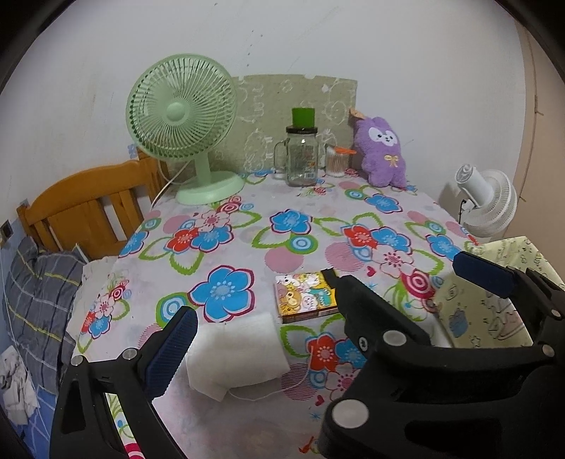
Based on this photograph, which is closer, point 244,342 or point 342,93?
point 244,342

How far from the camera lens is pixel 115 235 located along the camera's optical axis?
63.2cm

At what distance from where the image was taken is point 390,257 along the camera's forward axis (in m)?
0.29

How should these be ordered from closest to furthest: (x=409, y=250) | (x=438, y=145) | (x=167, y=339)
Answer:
(x=167, y=339) < (x=409, y=250) < (x=438, y=145)

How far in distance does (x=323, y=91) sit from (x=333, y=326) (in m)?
0.57

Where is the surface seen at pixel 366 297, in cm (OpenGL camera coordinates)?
(3.0, -1.9, -7.5)

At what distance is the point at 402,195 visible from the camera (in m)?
0.47

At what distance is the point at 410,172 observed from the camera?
646mm

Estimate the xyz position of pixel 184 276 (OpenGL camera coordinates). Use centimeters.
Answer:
(-13.8, -4.0, -27.5)

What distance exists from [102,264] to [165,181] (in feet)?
0.98

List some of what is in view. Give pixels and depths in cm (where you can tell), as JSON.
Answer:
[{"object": "small cartoon-printed packet", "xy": [304, 296], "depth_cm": 21.8}, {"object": "thin white cord", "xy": [283, 390]}, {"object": "white foam block", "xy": [235, 353], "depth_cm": 16.8}, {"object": "purple plush rabbit", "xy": [383, 151], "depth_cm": 47.6}, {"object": "green cap", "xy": [303, 118], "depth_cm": 40.9}, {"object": "cotton-swab container", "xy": [335, 162], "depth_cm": 53.1}]

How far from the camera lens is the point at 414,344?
4.9 centimetres

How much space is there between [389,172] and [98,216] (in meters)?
0.93

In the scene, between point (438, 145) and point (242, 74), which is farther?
point (438, 145)

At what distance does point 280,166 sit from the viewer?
591mm

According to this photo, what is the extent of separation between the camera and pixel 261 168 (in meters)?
0.60

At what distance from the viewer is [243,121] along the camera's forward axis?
508 mm

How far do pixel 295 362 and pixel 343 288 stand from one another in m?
0.13
